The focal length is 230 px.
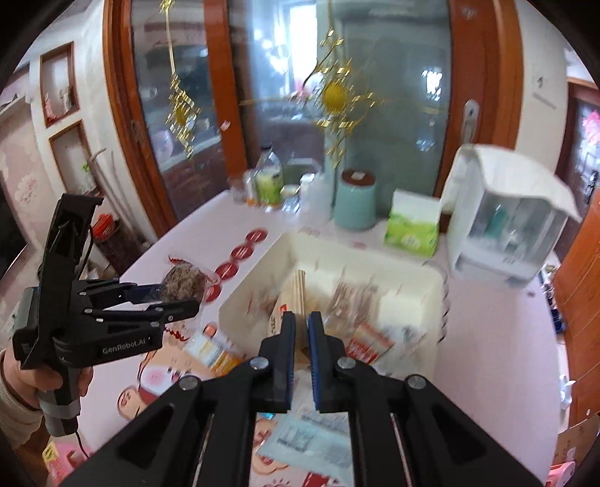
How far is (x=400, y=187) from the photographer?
571 mm

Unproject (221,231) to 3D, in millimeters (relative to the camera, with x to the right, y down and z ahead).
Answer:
(-223, -74, 614)

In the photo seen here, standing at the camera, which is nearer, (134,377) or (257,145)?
(134,377)

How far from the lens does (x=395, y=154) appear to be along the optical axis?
1.699 ft

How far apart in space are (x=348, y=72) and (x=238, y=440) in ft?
2.073

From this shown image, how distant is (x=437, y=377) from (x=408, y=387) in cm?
33.5

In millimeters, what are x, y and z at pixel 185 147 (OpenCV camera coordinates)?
(-487, -469, 799)

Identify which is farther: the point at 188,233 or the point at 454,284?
the point at 188,233

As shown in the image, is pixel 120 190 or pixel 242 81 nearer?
pixel 242 81

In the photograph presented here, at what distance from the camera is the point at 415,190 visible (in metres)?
0.557

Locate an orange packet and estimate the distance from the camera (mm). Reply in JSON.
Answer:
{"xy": [218, 352], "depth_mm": 335}

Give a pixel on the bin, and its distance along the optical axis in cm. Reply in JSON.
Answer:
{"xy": [413, 277], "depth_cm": 38.0}

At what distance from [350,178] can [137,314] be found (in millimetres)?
511

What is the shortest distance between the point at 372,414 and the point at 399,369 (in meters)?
0.268

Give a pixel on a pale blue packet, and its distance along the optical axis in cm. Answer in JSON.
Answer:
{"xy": [311, 438], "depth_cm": 22.4}

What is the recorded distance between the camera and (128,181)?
3.591 ft

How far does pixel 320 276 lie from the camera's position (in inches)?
18.49

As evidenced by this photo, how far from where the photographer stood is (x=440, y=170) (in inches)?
18.85

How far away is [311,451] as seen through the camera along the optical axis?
209 millimetres

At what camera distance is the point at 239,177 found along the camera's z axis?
68.0 centimetres
